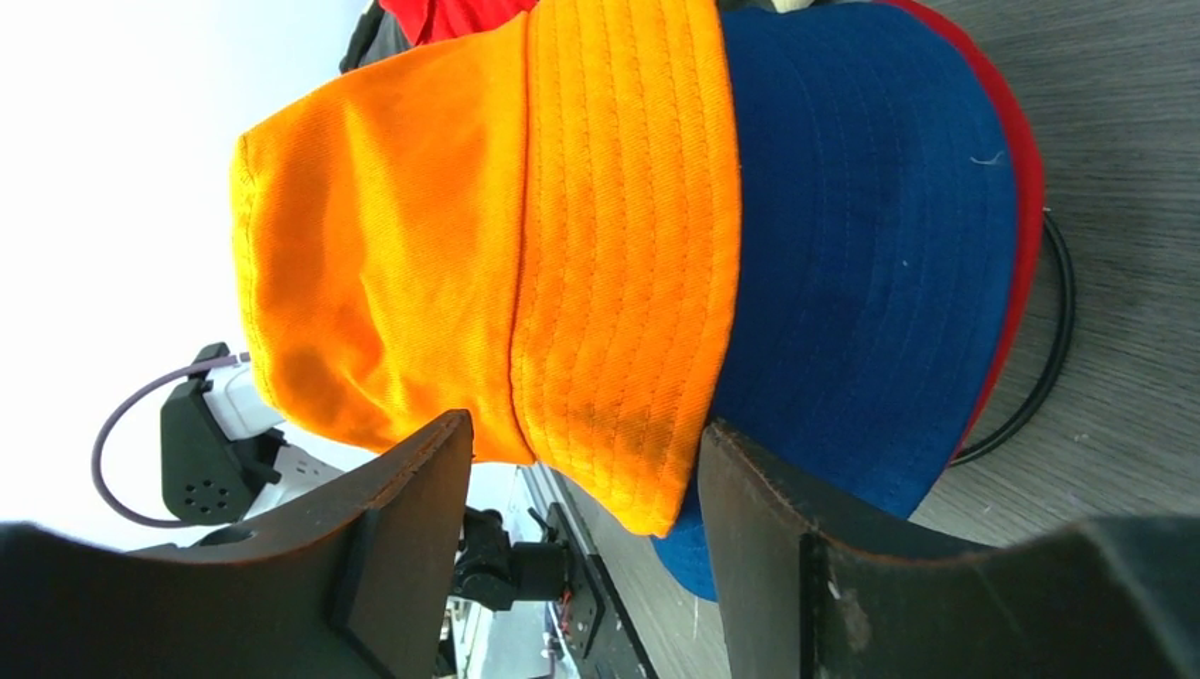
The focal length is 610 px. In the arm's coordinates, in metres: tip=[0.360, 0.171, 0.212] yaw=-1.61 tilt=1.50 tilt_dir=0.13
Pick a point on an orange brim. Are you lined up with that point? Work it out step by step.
Orange brim: at (624, 426)
Going straight down, the gripper lands at: (609, 425)
Gap right in the image ≈ 0.000 m
Gap up in the image ≈ 0.000 m
Image right, in the arm's axes = (cos(yaw), sin(yaw)) = (cos(-1.61), sin(-1.61)) = (-0.039, -0.999)
Image up, in the arm's axes = (-sin(yaw), cos(yaw)) = (0.999, -0.039)
Move = gap right × image right + gap up × image up = 0.000 × (-0.039, -0.999) + 0.000 × (0.999, -0.039) = (0.000, 0.000) m
New position = tip + move = (0.360, 0.171) + (0.000, 0.000) = (0.360, 0.171) m
Length of the move = √(0.000² + 0.000²) = 0.000 m
Lined up (within 0.02 m)? 0.000 < 0.02, so yes
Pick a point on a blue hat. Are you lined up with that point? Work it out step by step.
Blue hat: at (865, 255)
Going straight down, the gripper lands at: (609, 425)
Gap right in the image ≈ 0.043 m
Gap up in the image ≈ 0.039 m
Image right, in the arm's axes = (cos(yaw), sin(yaw)) = (cos(-1.61), sin(-1.61)) = (-0.039, -0.999)
Image up, in the arm's axes = (-sin(yaw), cos(yaw)) = (0.999, -0.039)
Move = gap right × image right + gap up × image up = 0.043 × (-0.039, -0.999) + 0.039 × (0.999, -0.039) = (0.037, -0.044) m
New position = tip + move = (0.360, 0.171) + (0.037, -0.044) = (0.397, 0.127) m
Length of the move = √(0.037² + (-0.044)²) = 0.057 m
Lined up (within 0.02 m)? 0.057 ≥ 0.02, so no
